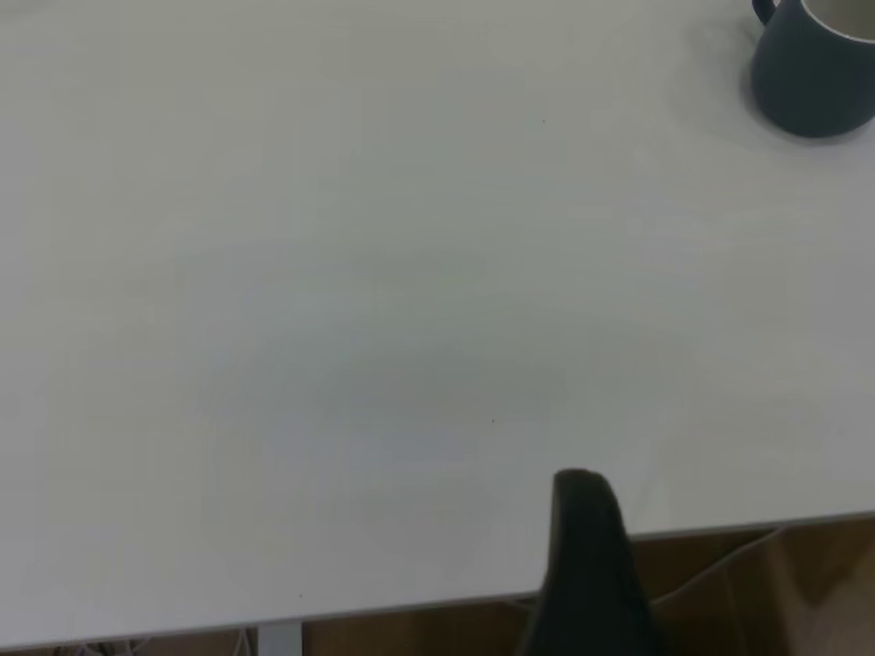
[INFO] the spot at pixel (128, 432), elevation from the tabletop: 0.0cm.
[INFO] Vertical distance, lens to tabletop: 45.5cm.
